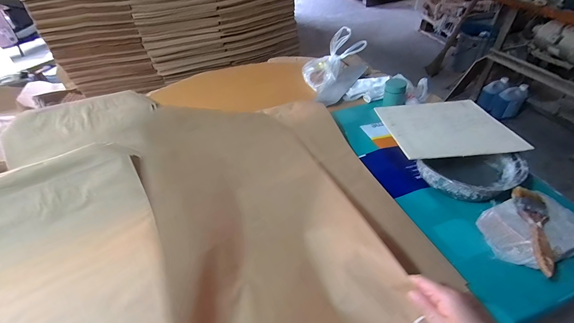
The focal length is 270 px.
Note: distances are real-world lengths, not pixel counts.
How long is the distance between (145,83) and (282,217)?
1186mm

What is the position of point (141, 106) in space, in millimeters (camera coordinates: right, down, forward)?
(-415, -157, 778)

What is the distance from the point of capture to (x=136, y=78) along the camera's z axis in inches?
52.87

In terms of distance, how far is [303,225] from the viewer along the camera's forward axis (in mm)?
513

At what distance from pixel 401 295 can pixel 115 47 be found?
1457 mm

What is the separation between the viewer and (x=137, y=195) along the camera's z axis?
1.911 ft

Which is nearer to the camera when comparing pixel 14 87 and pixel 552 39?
pixel 552 39

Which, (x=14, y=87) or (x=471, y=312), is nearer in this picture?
(x=471, y=312)

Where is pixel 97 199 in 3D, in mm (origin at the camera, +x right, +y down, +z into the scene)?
(-396, 79, 572)

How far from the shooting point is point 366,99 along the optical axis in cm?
97.2

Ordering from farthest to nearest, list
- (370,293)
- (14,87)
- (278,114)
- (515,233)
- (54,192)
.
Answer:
(14,87)
(278,114)
(54,192)
(515,233)
(370,293)

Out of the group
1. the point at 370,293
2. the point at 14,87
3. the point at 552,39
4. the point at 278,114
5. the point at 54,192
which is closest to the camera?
the point at 370,293

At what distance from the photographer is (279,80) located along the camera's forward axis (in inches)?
50.23

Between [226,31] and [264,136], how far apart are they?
2.869 ft

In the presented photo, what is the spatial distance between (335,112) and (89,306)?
0.79m

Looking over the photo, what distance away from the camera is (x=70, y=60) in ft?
3.96

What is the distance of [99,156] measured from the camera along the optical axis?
1.944 feet

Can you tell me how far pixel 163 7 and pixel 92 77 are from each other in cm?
46.8

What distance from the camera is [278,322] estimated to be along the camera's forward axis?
38.0cm

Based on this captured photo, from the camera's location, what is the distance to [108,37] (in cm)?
121.3

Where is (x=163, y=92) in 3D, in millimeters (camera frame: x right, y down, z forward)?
(-522, -289, 1154)

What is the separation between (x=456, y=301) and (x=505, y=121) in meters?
2.29

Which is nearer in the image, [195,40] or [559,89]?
[195,40]
